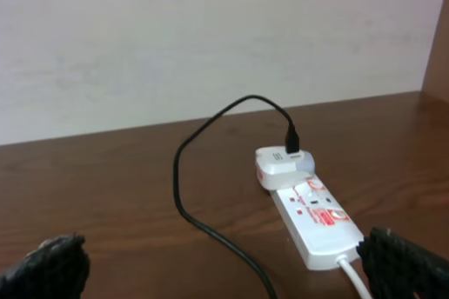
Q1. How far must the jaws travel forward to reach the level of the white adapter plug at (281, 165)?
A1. 22.9 cm.

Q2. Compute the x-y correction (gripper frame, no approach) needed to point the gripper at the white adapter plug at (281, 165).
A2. Right by 7.7 cm / down by 7.9 cm.

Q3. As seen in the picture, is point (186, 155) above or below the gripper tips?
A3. Above.

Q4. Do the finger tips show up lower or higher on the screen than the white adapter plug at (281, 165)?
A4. Lower.

